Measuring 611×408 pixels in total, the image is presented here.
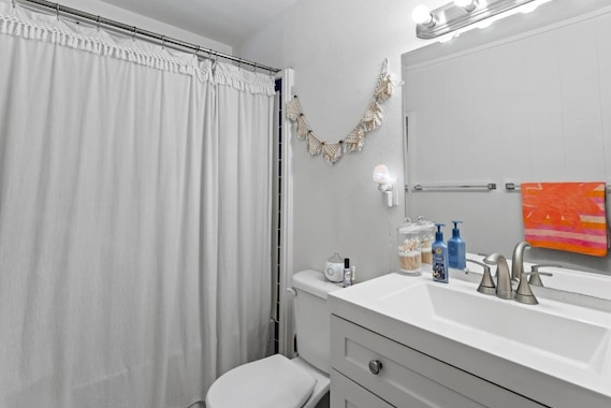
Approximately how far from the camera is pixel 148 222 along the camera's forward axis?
154 cm

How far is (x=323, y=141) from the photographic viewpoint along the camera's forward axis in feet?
5.56

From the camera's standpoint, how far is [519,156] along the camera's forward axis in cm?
101

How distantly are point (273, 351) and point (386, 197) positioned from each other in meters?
1.33

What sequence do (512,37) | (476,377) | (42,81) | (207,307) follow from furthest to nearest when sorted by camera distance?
1. (207,307)
2. (42,81)
3. (512,37)
4. (476,377)

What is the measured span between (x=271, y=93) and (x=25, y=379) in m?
1.88

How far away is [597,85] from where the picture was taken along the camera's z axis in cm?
86

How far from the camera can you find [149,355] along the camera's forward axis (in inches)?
60.8

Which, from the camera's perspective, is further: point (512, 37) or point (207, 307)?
point (207, 307)

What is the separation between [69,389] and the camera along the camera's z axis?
134 cm

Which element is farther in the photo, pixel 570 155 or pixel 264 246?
pixel 264 246

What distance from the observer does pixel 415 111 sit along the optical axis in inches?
50.8

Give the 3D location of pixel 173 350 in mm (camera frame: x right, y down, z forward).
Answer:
(-700, 779, 1610)

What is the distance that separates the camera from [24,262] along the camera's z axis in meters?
1.26

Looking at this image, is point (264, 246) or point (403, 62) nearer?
point (403, 62)

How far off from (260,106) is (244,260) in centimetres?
99

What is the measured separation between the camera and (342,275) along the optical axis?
4.94 feet

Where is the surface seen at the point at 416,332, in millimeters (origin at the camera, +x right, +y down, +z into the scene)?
(277, 319, 743)

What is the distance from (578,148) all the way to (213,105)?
65.4 inches

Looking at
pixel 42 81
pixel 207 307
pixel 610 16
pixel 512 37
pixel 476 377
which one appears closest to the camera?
pixel 476 377

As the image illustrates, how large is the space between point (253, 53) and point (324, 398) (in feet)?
7.46

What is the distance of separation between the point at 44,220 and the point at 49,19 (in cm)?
87

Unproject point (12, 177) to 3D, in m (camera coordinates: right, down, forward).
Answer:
(-1.19, -0.11, 1.24)
